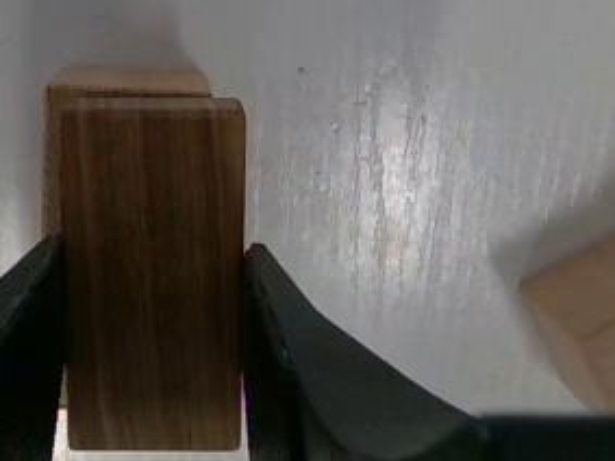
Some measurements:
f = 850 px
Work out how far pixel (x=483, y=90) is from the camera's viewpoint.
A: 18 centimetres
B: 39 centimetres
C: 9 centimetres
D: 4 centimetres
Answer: A
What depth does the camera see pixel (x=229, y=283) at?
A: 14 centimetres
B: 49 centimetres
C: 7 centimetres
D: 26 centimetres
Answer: A
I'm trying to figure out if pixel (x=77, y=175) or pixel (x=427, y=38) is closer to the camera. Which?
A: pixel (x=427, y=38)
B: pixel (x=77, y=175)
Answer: B
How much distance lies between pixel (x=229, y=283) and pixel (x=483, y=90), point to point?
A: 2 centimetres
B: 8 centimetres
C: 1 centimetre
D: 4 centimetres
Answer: B
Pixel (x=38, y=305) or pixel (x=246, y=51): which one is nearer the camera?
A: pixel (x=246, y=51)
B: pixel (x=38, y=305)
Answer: B
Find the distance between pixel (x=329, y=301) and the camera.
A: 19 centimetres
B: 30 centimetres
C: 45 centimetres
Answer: A
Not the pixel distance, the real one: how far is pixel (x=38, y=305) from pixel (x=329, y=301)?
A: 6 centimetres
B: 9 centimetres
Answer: B
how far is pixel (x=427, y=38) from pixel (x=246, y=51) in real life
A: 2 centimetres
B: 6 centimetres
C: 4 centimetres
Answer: C
